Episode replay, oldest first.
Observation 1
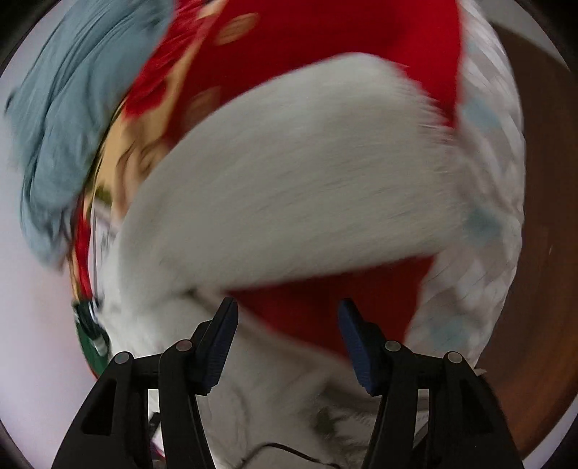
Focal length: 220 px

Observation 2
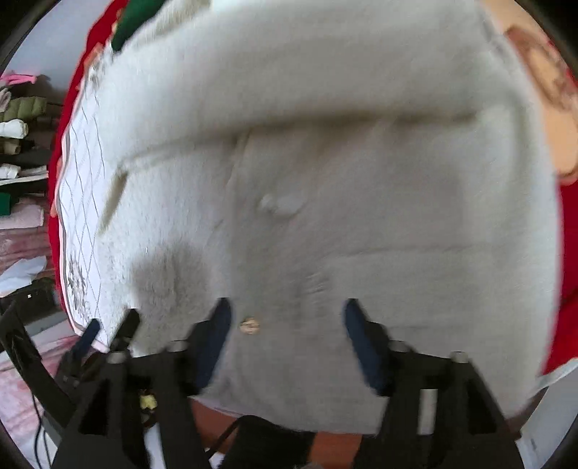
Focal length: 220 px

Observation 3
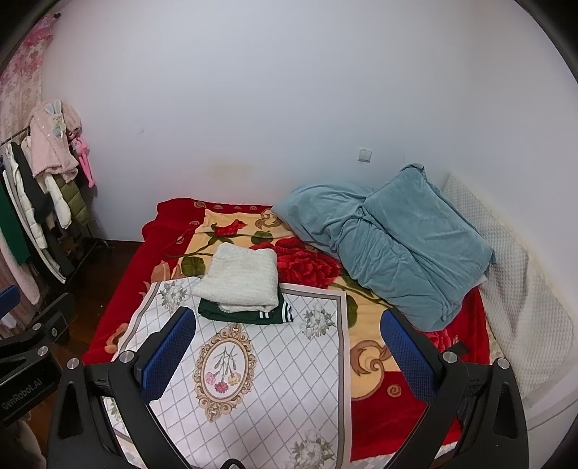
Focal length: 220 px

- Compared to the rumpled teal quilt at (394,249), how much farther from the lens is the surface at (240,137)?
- Approx. 25.8 centimeters.
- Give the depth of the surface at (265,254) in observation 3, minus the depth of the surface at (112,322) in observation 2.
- 65.5 centimeters.
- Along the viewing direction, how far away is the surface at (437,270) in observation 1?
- Approx. 11.1 centimeters.
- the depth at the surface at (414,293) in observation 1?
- Approx. 11.8 centimeters.
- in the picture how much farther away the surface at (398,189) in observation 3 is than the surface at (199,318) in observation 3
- Approx. 20.2 centimeters.
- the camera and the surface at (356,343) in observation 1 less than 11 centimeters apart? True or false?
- True.
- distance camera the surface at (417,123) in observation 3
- Approx. 111.2 centimeters.
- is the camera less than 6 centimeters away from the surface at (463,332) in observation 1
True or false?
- False.
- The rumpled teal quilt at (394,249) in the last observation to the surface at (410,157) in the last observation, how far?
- Approx. 77.9 centimeters.
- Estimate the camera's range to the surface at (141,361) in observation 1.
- Approx. 6.0 centimeters.
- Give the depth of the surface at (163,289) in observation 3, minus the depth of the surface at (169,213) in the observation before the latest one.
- 72.4 centimeters.
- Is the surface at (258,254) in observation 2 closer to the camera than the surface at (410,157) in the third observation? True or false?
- True.
